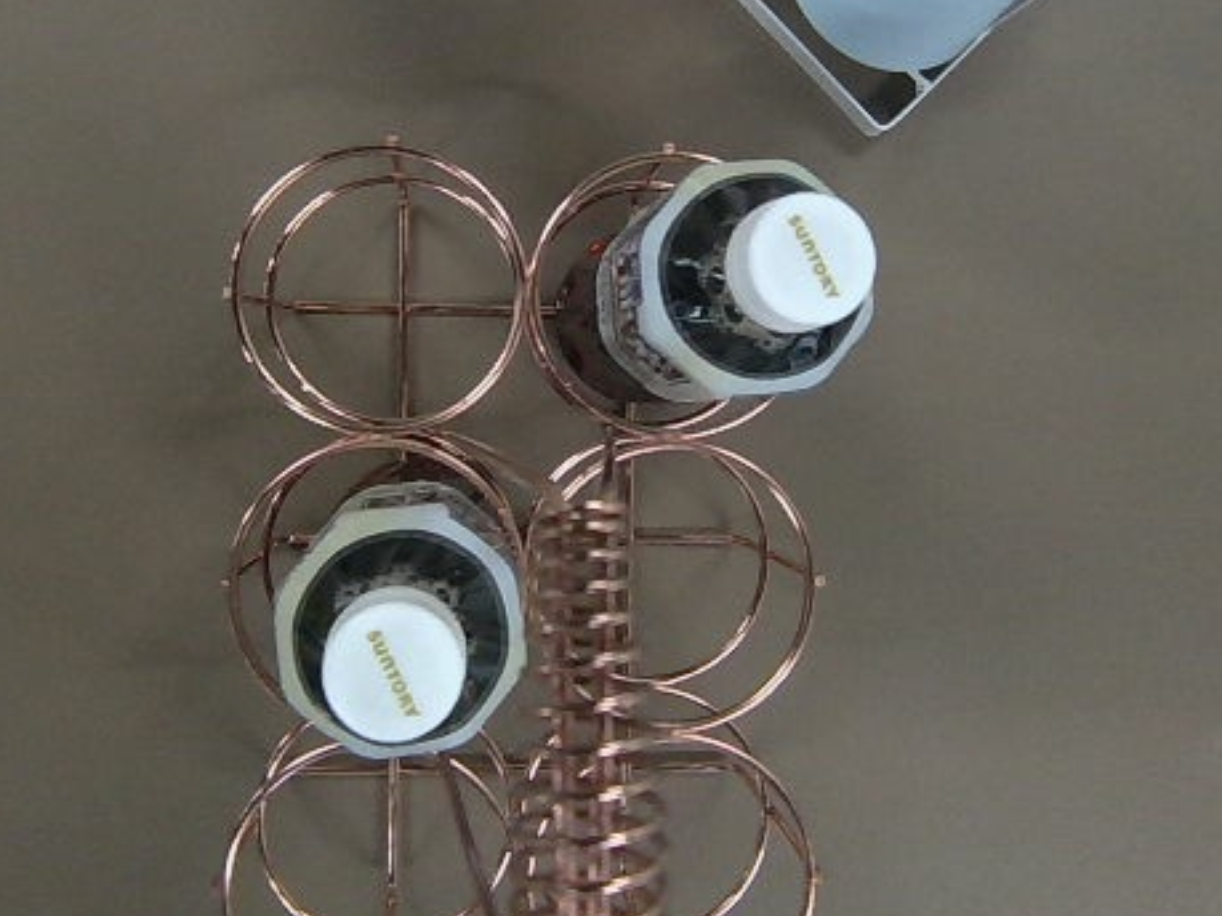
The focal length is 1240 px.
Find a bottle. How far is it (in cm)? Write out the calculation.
Position in the image: (733, 291)
Edges: (716, 163), (716, 398)
Apparent size = 398 − 163 = 235 px
Physical size ≈ 6.0 cm
Distance = focal length × physical size ÷ apparent size = 1240 × 6.0 ÷ 235 = 31.7 cm
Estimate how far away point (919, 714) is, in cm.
47.1
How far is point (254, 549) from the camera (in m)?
0.45
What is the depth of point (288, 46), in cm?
46.0
